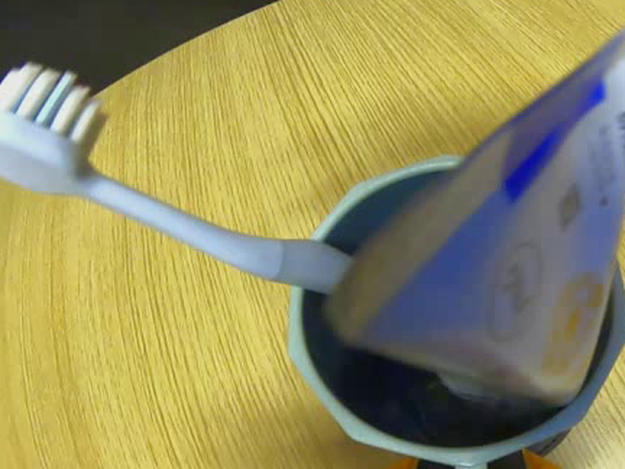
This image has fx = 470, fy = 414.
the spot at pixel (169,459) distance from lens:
23 centimetres.
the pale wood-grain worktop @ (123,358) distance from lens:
28 centimetres.
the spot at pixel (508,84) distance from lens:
27 centimetres.
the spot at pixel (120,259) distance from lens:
32 centimetres.
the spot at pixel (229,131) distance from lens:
34 centimetres.
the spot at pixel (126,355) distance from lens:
28 centimetres.
